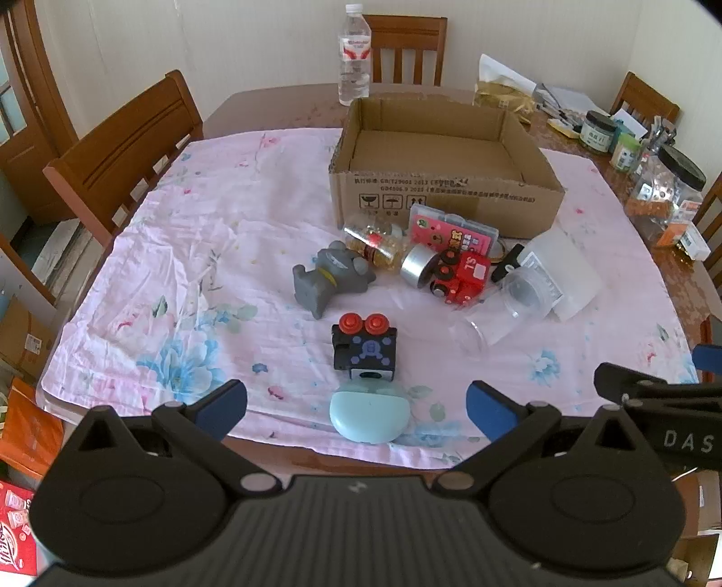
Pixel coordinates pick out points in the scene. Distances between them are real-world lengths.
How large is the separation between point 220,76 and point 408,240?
4.742 feet

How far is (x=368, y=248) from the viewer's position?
0.31m

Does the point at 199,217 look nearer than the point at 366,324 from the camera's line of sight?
No

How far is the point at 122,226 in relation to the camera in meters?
0.41

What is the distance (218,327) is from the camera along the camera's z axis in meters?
0.30

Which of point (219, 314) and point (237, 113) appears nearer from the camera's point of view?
point (219, 314)

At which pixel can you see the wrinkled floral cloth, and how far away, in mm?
[203, 253], 352 mm

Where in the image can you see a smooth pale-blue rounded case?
[369, 416]

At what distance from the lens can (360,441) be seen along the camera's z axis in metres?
0.23

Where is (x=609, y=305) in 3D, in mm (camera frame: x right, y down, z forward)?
(288, 1, 306)

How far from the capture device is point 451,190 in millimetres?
313

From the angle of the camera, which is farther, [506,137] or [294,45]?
[294,45]

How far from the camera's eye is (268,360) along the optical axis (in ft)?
0.92

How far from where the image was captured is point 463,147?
46.8 cm

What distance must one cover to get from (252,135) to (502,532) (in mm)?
618

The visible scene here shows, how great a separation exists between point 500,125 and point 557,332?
368 mm

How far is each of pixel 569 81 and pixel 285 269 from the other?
1615 mm

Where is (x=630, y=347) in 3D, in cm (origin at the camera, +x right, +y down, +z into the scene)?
(29.5, 4.7, 27.3)

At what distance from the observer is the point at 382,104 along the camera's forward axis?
461mm
